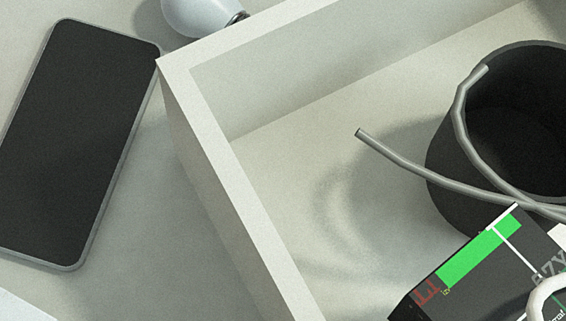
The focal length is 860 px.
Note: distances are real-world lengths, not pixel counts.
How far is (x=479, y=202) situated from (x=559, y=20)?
0.17 metres

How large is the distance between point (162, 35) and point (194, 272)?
150 millimetres

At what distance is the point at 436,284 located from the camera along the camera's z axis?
13.75 inches

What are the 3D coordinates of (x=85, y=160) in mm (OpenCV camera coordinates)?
(-113, 0, 494)

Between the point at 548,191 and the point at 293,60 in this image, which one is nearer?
the point at 293,60

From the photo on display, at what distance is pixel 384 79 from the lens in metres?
0.53

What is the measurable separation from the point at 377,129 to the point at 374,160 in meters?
0.02

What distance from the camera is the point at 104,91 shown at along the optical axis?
509 millimetres

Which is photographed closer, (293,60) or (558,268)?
(558,268)

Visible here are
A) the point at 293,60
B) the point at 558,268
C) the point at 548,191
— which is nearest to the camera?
the point at 558,268

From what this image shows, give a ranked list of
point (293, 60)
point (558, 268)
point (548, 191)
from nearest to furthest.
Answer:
point (558, 268), point (293, 60), point (548, 191)

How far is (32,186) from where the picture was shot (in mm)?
487

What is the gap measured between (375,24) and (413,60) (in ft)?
0.26

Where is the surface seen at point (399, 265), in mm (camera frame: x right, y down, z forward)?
(66, 59, 486)

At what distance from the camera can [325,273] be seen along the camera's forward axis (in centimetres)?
48.3

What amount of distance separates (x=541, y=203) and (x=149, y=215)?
21.6 cm

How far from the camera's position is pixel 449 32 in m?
0.53

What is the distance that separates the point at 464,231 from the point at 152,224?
0.18 m

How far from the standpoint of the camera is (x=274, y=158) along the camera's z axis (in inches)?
19.87

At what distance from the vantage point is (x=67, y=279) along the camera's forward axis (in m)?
0.48

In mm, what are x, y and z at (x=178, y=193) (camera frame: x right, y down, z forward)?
(-61, 19, 498)

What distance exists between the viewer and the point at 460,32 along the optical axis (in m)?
0.54
